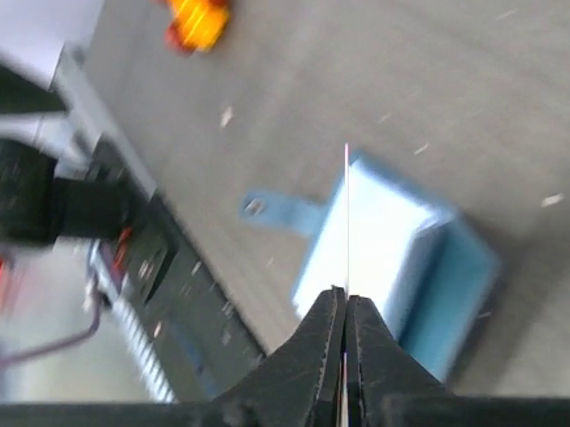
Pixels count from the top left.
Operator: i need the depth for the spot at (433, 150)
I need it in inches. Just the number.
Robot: 11.6
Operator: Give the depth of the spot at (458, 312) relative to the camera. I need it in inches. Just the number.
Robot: 10.5
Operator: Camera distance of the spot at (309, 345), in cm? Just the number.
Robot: 10.3
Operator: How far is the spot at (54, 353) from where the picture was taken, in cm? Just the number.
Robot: 68.1
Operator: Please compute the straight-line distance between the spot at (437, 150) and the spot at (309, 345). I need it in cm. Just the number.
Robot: 21.1
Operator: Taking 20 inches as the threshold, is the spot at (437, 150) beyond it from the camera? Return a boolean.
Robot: false
